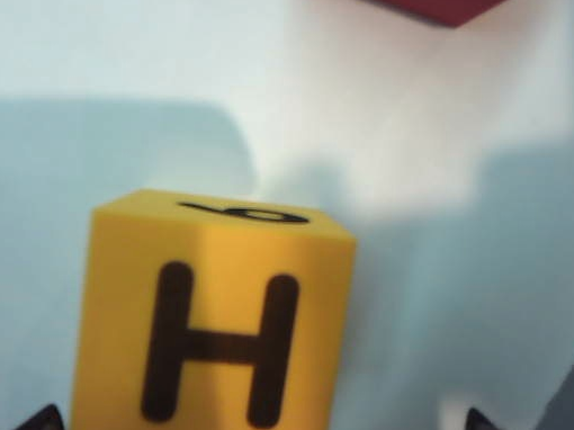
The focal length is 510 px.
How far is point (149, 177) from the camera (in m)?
0.15
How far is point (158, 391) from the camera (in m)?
0.10
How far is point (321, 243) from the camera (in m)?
0.10
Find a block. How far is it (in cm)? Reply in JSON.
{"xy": [215, 296], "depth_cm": 10.1}
